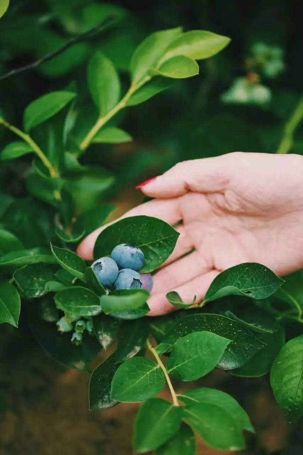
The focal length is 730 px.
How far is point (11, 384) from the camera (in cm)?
49.2
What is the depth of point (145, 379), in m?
0.36
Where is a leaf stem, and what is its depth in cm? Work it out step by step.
Location: (111, 113)
Edges: (80, 148), (147, 76)
Apparent size = √((147 - 80)² + (148 - 76)²) = 98 px
Actual size ≈ 6.1 cm
Distance from the camera = focal length · actual size / apparent size = 730 · 6.1 / 98 = 45.4 cm
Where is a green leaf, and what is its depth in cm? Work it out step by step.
Location: (222, 329)
Edges: (174, 323), (261, 348)
Apparent size = √((261 - 174)² + (348 - 323)²) = 91 px
Actual size ≈ 4.7 cm
Distance from the camera = focal length · actual size / apparent size = 730 · 4.7 / 91 = 37.7 cm
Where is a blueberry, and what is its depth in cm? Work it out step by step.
Location: (128, 256)
Edges: (113, 250), (143, 263)
Apparent size = √((143 - 113)² + (263 - 250)²) = 33 px
Actual size ≈ 1.8 cm
Distance from the camera = focal length · actual size / apparent size = 730 · 1.8 / 33 = 39.8 cm
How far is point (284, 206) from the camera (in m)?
0.43
